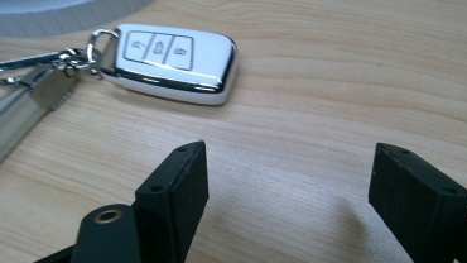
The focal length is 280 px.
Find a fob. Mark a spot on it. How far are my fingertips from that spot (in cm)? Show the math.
Where the fingertips would meet: pixel (288, 167), depth ≈ 11.2 cm
Fob: pixel (173, 63), depth ≈ 13.0 cm
Forward = object depth − fingertip depth = 13.0 − 11.2 = 1.8 cm
Right of the fingertips ≈ -5.3 cm
Down from the fingertips ≈ -4.8 cm
Total distance = √(forward² + right² + down²) = √(1.8² + (-5.3)² + (-4.8)²) = 7.4 cm
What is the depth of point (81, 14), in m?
0.159
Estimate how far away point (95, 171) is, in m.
0.119
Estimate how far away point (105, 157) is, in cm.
12.3
